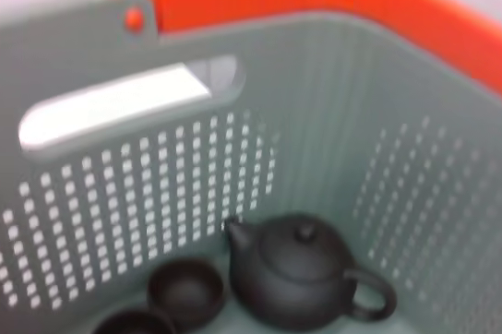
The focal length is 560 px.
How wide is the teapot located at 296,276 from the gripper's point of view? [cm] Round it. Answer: 9 cm
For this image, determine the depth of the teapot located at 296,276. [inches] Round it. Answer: 13 in
